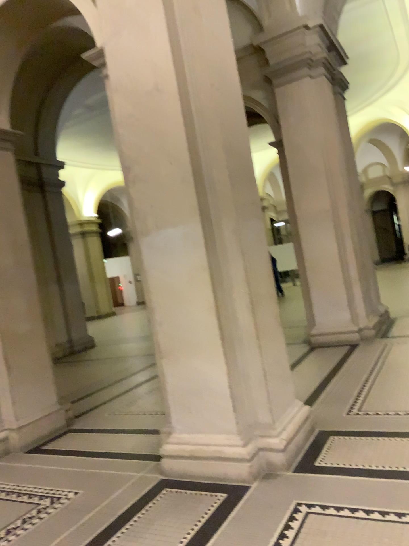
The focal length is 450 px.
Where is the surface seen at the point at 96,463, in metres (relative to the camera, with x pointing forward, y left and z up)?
(3.73, 0.88, -1.60)

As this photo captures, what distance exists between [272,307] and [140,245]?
111 centimetres

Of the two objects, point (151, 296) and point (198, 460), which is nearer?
point (198, 460)

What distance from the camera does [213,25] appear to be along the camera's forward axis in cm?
324

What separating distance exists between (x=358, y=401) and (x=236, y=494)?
1.68 m

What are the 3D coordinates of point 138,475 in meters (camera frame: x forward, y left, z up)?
(3.36, 0.48, -1.54)

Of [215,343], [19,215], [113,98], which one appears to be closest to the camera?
[215,343]

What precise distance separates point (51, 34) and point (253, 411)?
13.9ft

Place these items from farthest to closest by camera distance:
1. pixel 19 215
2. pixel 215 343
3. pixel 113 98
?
pixel 19 215 > pixel 113 98 > pixel 215 343

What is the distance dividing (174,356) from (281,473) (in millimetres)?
1057

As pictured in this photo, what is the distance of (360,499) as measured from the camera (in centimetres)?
255

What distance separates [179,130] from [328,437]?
2.49 meters

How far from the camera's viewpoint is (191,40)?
3.15 m

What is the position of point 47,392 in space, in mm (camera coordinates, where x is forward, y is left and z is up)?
(4742, 1635, -1308)

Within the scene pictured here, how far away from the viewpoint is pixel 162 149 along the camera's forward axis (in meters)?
3.21

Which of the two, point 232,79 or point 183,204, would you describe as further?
point 232,79

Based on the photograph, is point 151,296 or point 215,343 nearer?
point 215,343

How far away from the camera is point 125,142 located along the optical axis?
3.31m

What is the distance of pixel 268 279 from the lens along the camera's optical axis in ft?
11.4

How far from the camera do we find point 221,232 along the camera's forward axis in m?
3.20

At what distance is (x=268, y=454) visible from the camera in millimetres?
3084

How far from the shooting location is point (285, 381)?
3303 mm

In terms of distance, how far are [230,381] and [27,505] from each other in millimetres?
1694
